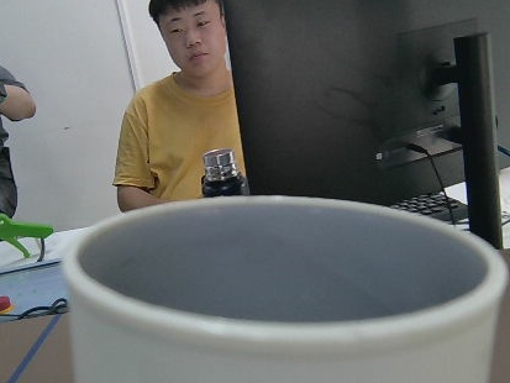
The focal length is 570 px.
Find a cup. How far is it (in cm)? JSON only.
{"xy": [282, 352], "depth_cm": 8.0}
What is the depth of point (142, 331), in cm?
8.4
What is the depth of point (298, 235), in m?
0.147
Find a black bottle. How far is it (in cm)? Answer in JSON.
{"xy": [221, 179], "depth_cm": 83.7}
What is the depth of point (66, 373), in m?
0.572
